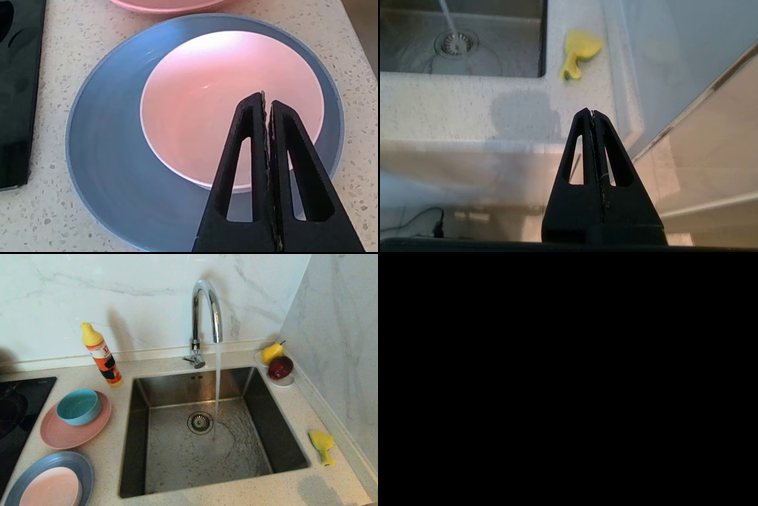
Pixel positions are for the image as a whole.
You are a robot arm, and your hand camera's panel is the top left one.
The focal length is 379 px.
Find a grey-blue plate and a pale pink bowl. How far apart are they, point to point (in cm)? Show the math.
Grey-blue plate: at (107, 173), depth ≈ 26.8 cm
Pale pink bowl: at (213, 85), depth ≈ 29.2 cm
Difference in the image plane ≈ 9.9 cm
Depth difference = 29.2 − 26.8 = 2.4 cm
Straight-line distance = √(difference in the image plane² + depth difference²) = √(9.9² + 2.4²) = 10.2 cm
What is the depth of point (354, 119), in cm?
29.3
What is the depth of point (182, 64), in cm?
27.9
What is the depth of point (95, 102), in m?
0.291
